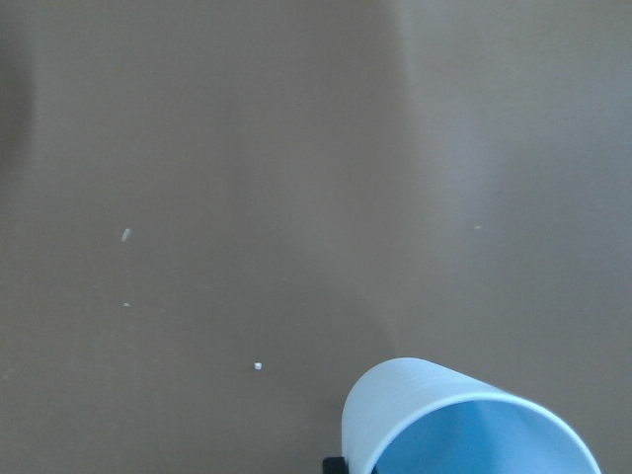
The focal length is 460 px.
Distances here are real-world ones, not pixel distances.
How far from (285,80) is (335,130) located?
0.139ft

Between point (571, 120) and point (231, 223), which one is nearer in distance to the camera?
point (231, 223)

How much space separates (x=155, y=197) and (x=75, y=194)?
1.71 inches

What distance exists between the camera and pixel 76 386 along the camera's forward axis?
241 mm

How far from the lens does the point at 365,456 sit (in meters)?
0.17

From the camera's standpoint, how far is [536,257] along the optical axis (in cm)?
27.4

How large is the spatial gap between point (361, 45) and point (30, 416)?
0.914ft

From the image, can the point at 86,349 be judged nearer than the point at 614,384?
Yes

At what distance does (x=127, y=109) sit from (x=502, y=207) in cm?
22.7

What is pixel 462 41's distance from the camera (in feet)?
0.94

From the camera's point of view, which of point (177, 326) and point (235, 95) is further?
point (235, 95)

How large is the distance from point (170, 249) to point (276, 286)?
0.206 ft

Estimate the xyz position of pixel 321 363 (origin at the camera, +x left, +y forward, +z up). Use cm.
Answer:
(-0.3, 25.4, -6.9)

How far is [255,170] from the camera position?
26.6 cm

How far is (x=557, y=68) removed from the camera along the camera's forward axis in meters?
0.29

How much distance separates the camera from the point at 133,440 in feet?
0.79

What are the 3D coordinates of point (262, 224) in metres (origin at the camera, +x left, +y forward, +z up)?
(0.031, 0.262, 0.009)

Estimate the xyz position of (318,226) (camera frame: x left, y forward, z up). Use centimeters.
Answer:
(-0.1, 26.5, 0.8)

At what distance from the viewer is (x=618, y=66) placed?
0.970 feet

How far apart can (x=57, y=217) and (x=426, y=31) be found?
244mm

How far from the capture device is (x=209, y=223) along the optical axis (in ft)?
0.85
